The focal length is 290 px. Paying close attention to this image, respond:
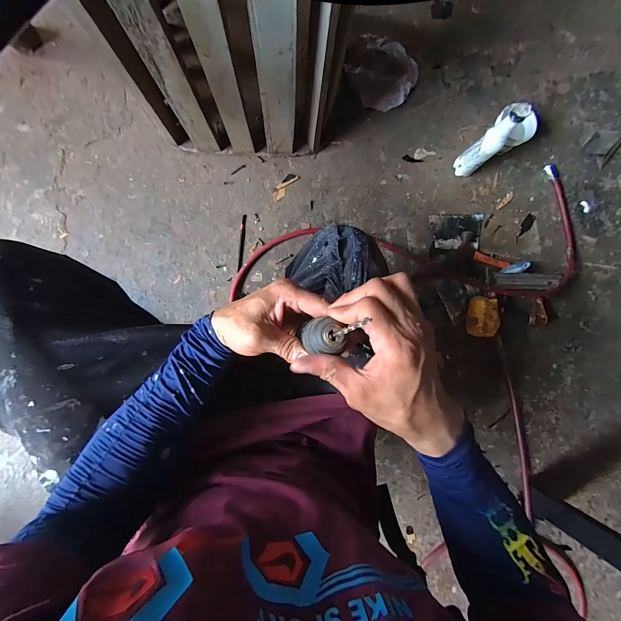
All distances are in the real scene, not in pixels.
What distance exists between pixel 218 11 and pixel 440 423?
54.7cm

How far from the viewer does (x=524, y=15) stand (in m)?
0.778

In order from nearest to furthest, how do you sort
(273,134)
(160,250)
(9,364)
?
1. (9,364)
2. (273,134)
3. (160,250)

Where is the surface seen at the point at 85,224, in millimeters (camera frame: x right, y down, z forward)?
(-541, -206, 695)

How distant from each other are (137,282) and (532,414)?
3.454ft

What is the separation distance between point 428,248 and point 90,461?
29.70 inches

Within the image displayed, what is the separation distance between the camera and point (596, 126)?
0.798m

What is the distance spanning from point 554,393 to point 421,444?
758 mm

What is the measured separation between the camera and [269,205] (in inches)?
28.75

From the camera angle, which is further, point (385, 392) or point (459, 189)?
point (459, 189)

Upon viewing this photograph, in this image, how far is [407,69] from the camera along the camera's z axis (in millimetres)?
746

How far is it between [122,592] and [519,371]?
2.843 ft

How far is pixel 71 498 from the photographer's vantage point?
0.845ft

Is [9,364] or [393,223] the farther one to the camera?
[393,223]

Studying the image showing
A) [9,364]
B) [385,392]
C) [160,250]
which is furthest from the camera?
[160,250]

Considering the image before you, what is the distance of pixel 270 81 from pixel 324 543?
25.13 inches

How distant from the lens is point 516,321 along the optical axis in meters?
0.737

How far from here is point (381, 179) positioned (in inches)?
29.45

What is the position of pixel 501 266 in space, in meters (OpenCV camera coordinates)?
(0.486, -0.111, 0.736)

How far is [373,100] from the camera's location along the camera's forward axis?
74.4cm

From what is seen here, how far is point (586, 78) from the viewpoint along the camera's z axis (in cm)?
80.5

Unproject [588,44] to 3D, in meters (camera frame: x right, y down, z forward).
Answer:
(0.774, -0.739, 0.806)

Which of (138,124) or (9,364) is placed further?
(138,124)
